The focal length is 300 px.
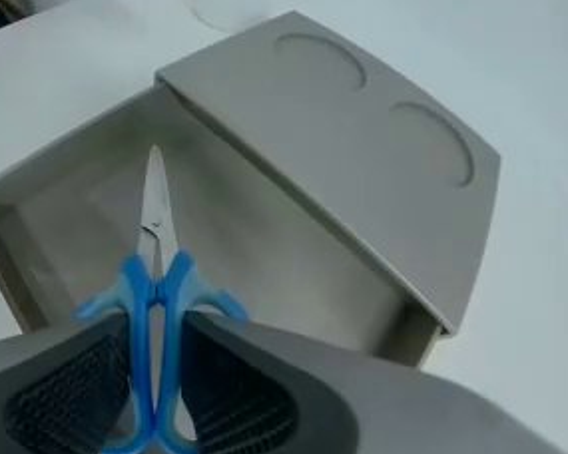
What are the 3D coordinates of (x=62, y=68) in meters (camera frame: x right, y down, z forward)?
(-0.200, -0.149, 0.202)

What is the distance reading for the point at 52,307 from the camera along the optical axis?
0.436 ft

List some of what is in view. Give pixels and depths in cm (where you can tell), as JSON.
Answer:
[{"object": "scissors", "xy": [154, 323]}, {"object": "grey box", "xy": [50, 200], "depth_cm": 15.2}]

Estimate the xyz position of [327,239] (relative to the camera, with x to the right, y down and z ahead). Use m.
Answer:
(0.030, 0.009, 0.222)

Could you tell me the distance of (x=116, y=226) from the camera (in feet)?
0.546

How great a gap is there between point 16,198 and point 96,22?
0.252 metres

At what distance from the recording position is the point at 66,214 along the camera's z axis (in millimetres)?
154

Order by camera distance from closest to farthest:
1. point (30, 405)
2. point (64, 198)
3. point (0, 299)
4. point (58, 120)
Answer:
point (30, 405), point (0, 299), point (64, 198), point (58, 120)

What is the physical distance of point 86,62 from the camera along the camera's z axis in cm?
21.6

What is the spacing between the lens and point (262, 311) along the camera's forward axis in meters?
0.185

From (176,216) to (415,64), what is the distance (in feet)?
1.333

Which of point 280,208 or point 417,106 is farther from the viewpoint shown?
point 417,106

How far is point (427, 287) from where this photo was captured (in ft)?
0.592

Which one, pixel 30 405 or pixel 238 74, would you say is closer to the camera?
pixel 30 405

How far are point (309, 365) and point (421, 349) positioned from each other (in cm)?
12.9

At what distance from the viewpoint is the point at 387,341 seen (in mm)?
207

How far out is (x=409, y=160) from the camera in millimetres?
220

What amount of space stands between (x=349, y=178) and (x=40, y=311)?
0.197 metres
